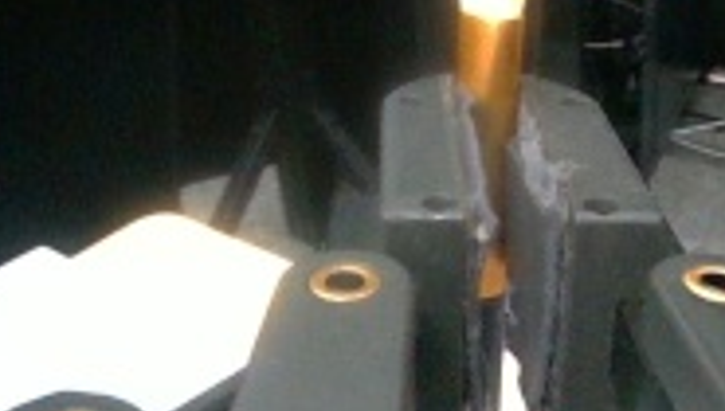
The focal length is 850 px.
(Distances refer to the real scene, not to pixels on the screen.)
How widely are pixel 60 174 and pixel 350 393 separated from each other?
1357 millimetres

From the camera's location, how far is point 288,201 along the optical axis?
1.652m

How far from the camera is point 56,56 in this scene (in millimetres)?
1272

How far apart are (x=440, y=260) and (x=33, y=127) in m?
1.301

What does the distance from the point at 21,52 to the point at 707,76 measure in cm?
167.3

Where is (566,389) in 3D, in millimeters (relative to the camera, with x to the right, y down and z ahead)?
(19, 17, 82)

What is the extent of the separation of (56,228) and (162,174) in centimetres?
20.6

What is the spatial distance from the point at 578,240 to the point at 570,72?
152.5 centimetres

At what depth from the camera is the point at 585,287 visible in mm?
77

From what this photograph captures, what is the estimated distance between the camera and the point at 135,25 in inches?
53.43

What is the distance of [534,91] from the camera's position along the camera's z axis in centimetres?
10.0

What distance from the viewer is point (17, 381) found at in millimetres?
492

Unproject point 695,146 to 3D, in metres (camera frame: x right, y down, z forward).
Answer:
(0.749, -0.133, 1.875)

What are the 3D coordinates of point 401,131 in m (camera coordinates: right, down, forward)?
(0.004, -0.008, 0.092)

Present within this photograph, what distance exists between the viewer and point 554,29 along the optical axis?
4.762 feet

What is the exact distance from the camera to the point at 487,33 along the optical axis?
91 mm

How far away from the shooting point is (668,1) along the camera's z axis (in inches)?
65.30
